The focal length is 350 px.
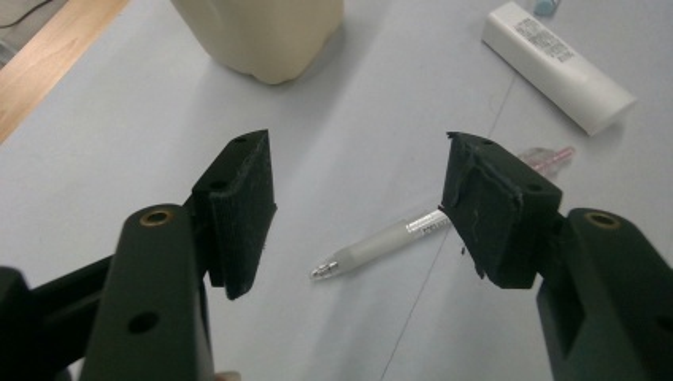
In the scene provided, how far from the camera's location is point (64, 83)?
258 millimetres

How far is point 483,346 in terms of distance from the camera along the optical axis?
0.512ft

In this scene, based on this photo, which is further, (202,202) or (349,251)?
(349,251)

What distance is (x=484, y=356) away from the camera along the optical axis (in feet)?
0.507

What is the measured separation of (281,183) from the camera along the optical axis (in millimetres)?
201

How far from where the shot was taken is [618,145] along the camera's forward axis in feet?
0.592

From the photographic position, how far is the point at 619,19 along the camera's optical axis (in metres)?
0.208

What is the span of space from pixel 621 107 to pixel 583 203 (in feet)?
0.161

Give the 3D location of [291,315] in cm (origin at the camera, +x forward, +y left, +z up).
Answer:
(17.4, 2.3, -6.3)

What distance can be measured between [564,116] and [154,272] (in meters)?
0.213

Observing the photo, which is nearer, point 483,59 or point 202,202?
point 202,202

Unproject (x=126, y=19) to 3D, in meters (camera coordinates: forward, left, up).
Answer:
(0.275, 0.169, 0.138)

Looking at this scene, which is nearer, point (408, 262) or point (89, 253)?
point (408, 262)

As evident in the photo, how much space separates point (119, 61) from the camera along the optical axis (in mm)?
258

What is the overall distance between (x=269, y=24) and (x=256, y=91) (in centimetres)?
6.1

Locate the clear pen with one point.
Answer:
(397, 238)

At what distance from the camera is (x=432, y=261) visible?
17.3 centimetres

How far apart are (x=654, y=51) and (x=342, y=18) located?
0.608 ft
